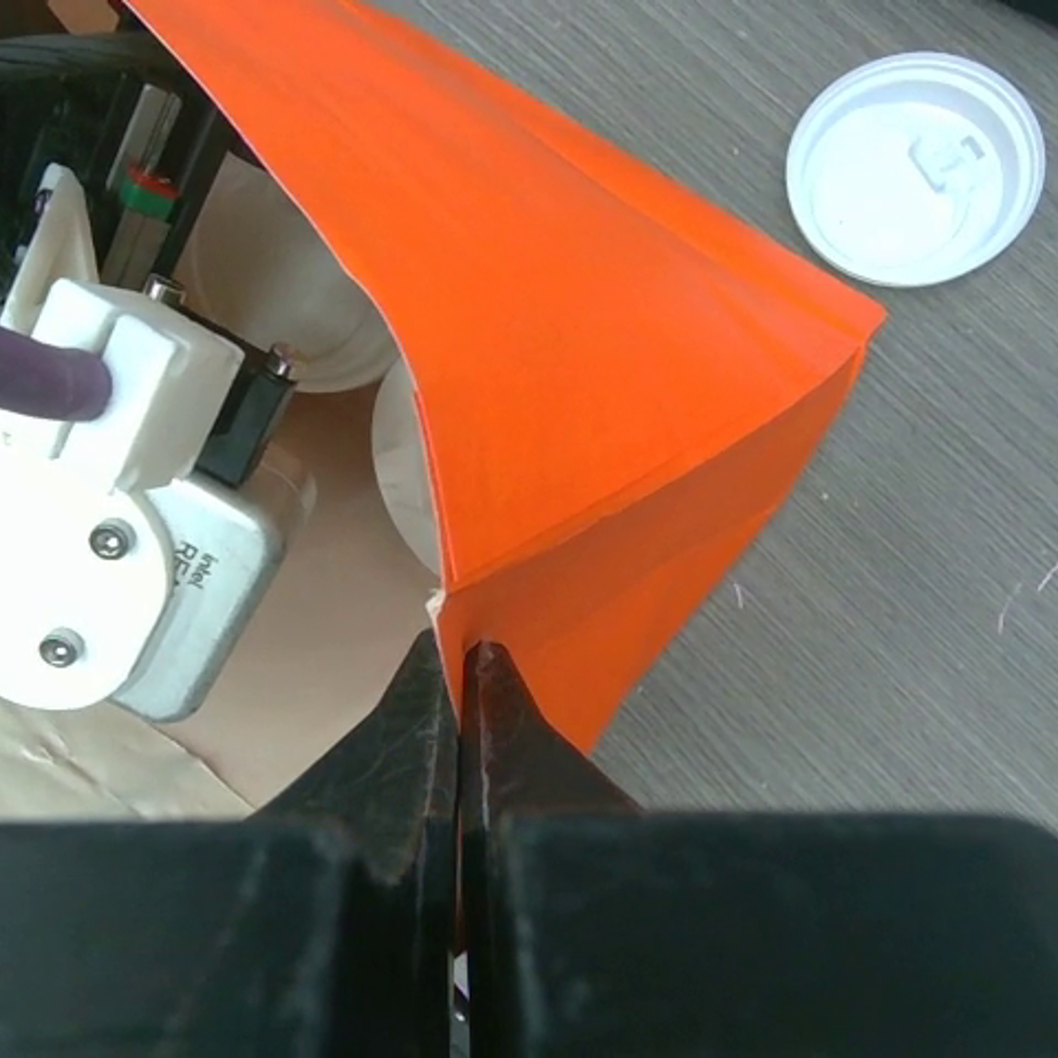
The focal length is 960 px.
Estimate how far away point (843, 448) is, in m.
0.37
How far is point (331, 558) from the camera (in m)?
0.30
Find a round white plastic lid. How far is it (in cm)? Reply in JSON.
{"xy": [918, 144], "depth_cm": 36.6}
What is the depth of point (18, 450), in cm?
12.2
